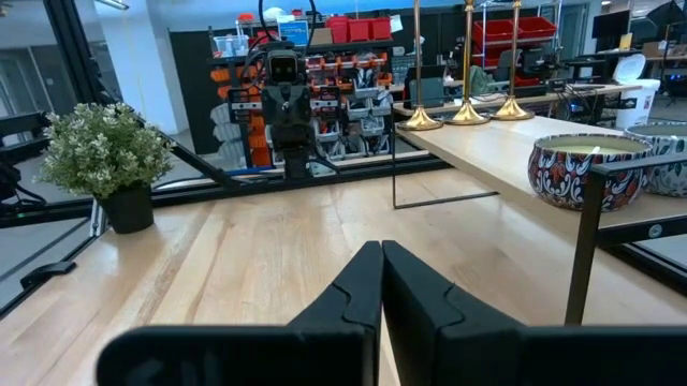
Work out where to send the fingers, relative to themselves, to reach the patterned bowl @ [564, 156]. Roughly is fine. Right 0.11 meters, up 0.01 meters, forward 0.10 meters.
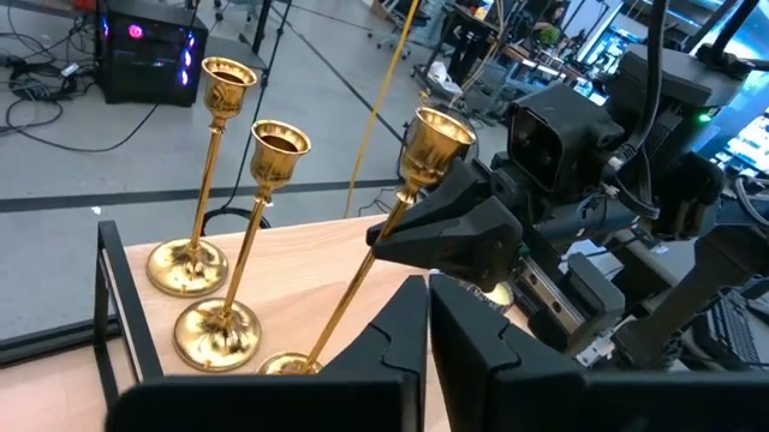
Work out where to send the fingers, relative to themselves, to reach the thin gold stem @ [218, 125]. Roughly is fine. Left 0.13 meters, up 0.03 meters, forward 0.18 meters.
